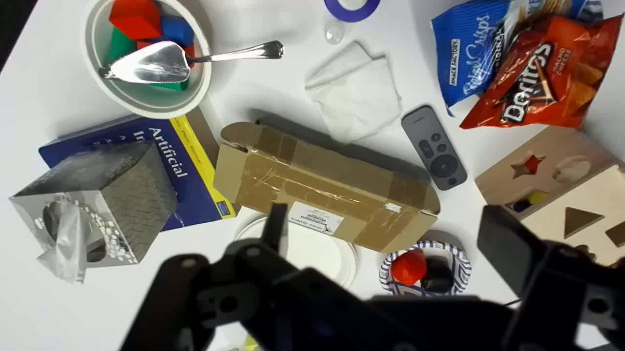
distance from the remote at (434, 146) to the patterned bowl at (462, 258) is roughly 0.202 meters
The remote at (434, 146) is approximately 0.046 meters in width.
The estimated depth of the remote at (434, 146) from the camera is 0.508 meters.
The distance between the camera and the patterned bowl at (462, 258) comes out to 0.580 meters.
